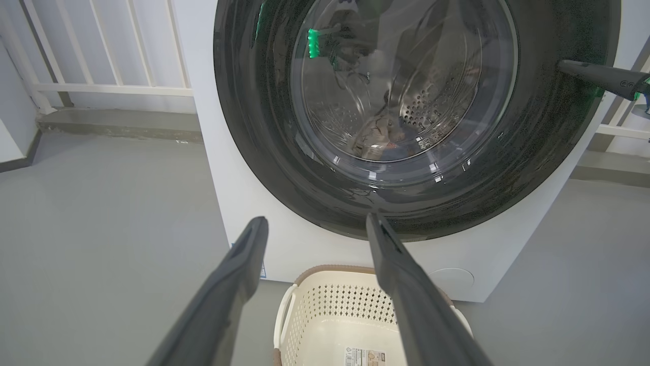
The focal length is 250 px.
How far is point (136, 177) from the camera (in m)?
0.857
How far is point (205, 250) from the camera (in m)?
0.632
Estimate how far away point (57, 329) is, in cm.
44.9
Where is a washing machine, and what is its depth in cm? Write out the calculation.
Position in the image: (393, 108)
Edges: (206, 150), (583, 150)
Apparent size = 583 - 206 = 377 px
Actual size ≈ 54.5 cm
Distance from the camera = focal length * actual size / apparent size = 250 * 54.5 / 377 = 36.1 cm
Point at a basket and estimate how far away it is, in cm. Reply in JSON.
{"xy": [337, 329], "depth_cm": 48.1}
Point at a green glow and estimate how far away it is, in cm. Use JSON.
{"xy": [312, 34], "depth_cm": 30.0}
